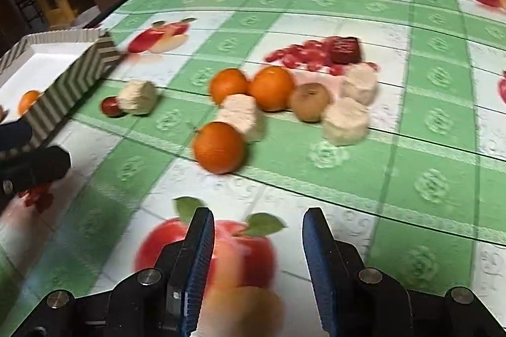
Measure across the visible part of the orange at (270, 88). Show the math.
Real size ≈ 3.1 cm
Edges: (263, 110), (279, 67)
Apparent size = sqrt((279 - 263)^2 + (110 - 67)^2) = 46 px
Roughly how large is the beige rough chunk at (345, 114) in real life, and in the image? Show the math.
Real size ≈ 3.1 cm
Edges: (345, 97), (345, 145)
Apparent size = 145 - 97 = 48 px
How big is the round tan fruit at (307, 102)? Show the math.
Real size ≈ 2.6 cm
Edges: (298, 118), (319, 83)
Apparent size = sqrt((319 - 298)^2 + (118 - 83)^2) = 41 px
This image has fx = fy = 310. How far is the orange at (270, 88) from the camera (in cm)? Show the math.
Distance from the camera = focal length * real size / apparent size = 310 * 3.1 / 46 = 20.9 cm
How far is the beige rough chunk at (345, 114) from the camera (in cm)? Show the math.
Distance from the camera = focal length * real size / apparent size = 310 * 3.1 / 48 = 20.0 cm
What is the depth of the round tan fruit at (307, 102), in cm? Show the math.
Distance from the camera = focal length * real size / apparent size = 310 * 2.6 / 41 = 19.7 cm
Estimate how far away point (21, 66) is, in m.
0.377
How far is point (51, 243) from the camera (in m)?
0.181
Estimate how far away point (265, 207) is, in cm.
17.2
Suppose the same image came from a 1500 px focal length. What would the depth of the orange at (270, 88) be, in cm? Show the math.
Distance from the camera = focal length * real size / apparent size = 1500 * 3.1 / 46 = 101.1 cm
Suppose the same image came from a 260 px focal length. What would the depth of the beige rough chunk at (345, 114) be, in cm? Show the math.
Distance from the camera = focal length * real size / apparent size = 260 * 3.1 / 48 = 16.8 cm
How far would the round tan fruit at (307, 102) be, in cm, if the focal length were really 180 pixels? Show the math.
Distance from the camera = focal length * real size / apparent size = 180 * 2.6 / 41 = 11.4 cm
